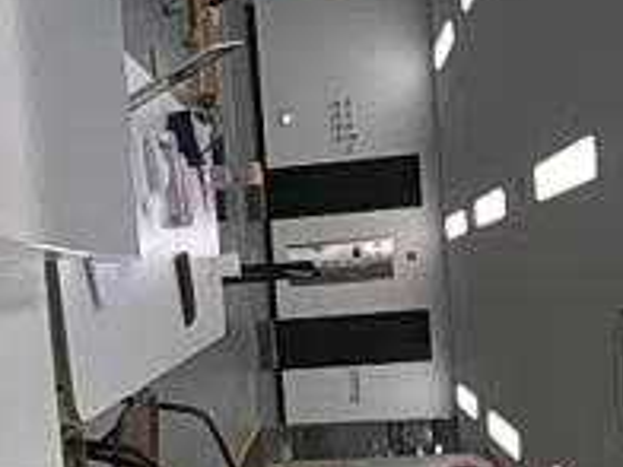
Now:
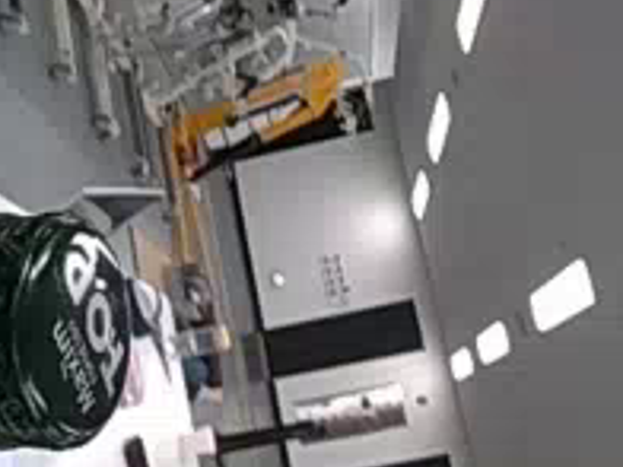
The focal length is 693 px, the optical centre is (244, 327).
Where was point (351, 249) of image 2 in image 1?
[364, 95]
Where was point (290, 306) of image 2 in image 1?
[295, 148]
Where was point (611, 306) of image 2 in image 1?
[611, 185]
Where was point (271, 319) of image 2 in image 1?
[274, 159]
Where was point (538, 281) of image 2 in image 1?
[546, 151]
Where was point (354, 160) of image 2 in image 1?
[381, 1]
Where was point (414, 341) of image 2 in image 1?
[414, 197]
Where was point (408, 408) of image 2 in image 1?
[397, 262]
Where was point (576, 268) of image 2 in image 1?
[585, 143]
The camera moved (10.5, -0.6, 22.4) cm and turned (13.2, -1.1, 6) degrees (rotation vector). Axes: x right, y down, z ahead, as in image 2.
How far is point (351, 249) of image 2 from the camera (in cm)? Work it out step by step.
Same point in image 1: (364, 95)
Lens distortion: small
With the camera's turn undone = (364, 95) rotated by (-13.2, 1.1, -6) degrees = (356, 251)
Shift in x = 356 - 351 = 5 px, too small to triangulate
Depth by eye ≈ 832.4 cm
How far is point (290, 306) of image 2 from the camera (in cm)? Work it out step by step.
Same point in image 1: (295, 148)
Lens distortion: small
With the camera's turn undone = (295, 148) rotated by (-13.2, 1.1, -6) degrees = (296, 306)
Shift in x = 296 - 290 = 6 px, too small to triangulate
Depth by eye ≈ 833.3 cm
